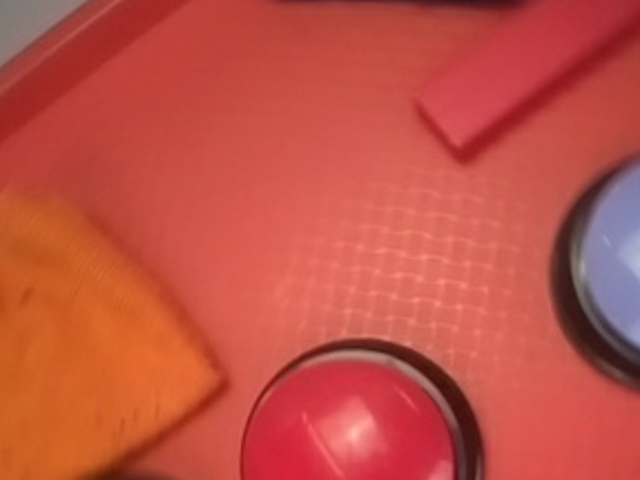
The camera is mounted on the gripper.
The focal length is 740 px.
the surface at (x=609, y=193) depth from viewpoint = 24 centimetres.
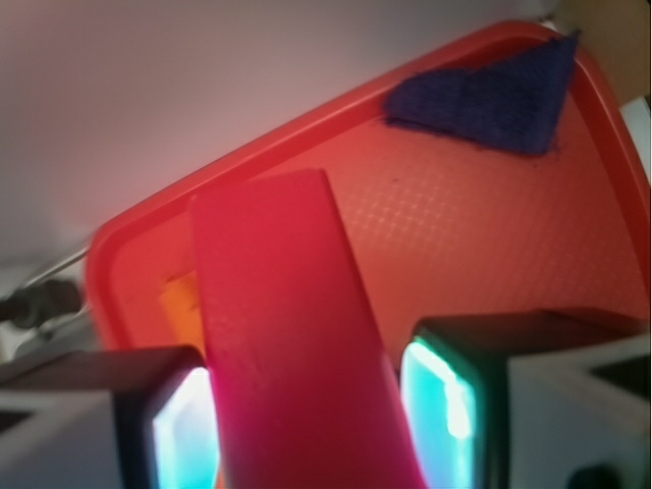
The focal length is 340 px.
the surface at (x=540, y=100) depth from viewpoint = 20 centimetres.
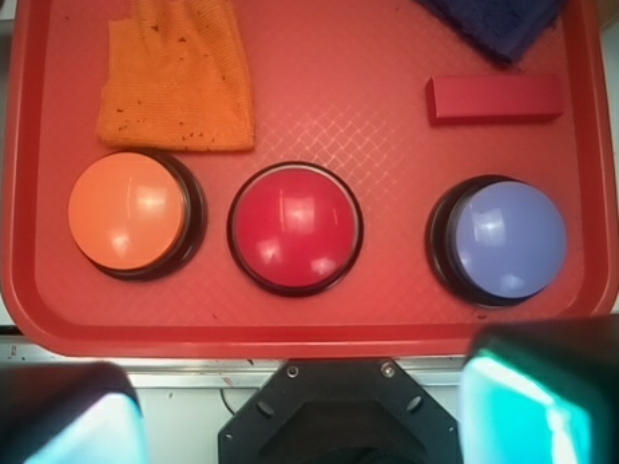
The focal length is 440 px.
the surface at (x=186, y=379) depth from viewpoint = 29 centimetres.
